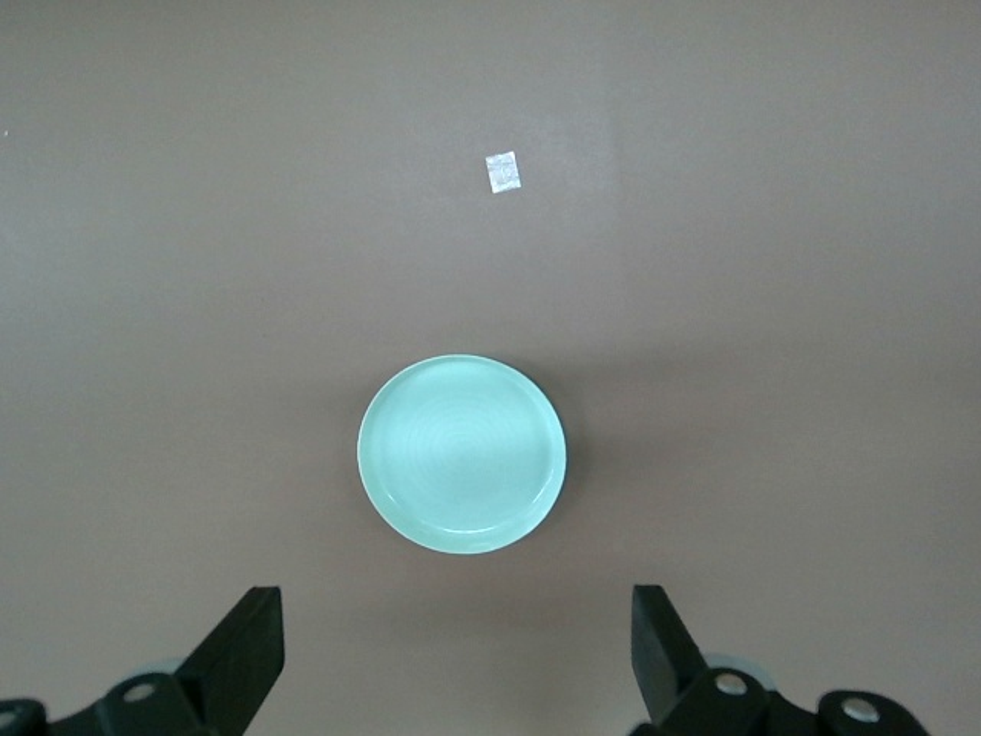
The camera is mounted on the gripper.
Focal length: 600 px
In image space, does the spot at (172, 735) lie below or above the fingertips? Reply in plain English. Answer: In the frame, the spot at (172, 735) is below the fingertips.
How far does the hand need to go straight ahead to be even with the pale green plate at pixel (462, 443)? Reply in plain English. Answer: 37.3 cm.
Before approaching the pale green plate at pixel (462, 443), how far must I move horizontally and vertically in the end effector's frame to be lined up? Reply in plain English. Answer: Move the gripper 2.0 cm left and 3.3 cm down.
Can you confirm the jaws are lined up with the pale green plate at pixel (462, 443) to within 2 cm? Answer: nope
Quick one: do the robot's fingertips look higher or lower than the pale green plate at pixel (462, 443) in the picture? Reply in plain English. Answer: The robot's fingertips are lower in the picture.
